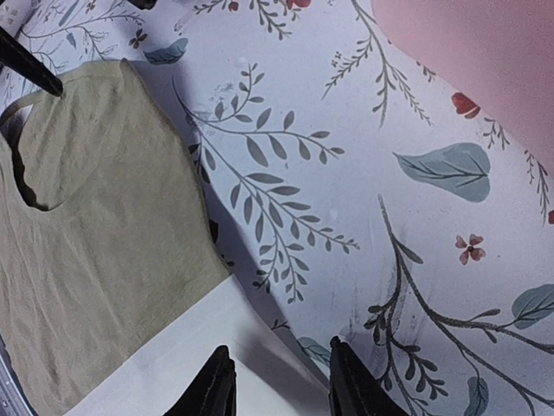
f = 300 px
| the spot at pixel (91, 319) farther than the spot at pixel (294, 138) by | 1.3 inches |
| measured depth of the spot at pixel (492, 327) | 3.1 inches |
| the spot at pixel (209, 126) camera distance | 4.4 inches |
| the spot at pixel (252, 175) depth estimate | 4.2 inches |
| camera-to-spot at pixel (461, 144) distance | 3.3 inches |
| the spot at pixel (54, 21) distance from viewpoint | 6.6 inches |
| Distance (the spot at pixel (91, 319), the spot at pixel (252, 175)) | 4.8 inches |
